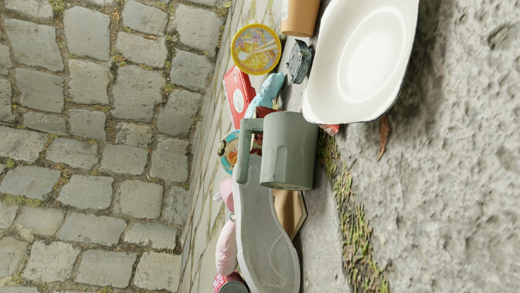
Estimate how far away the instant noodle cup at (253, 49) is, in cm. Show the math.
Opposite edges: (256, 23), (256, 75)
Physical span ≈ 12.9 cm
Span in the image = 75 − 23 = 52 px
Focal length ≈ 370 px
Depth = focal length × physical span / span in the image = 370 × 12.9 / 52 = 91.8 cm
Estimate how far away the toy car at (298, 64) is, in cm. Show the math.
Opposite edges: (305, 43), (291, 81)
Physical span ≈ 7.1 cm
Span in the image = √((305 − 291)² + (81 − 43)²) = 40 px
Depth = focal length × physical span / span in the image = 370 × 7.1 / 40 = 65.7 cm
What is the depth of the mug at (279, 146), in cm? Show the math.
Opposite edges: (237, 151), (315, 151)
Physical span ≈ 11.7 cm
Span in the image = 315 − 237 = 78 px
Depth = focal length × physical span / span in the image = 370 × 11.7 / 78 = 55.5 cm
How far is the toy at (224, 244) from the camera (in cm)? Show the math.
Opposite edges: (226, 222), (226, 276)
Physical span ≈ 11.8 cm
Span in the image = 276 − 222 = 54 px
Depth = focal length × physical span / span in the image = 370 × 11.8 / 54 = 80.9 cm
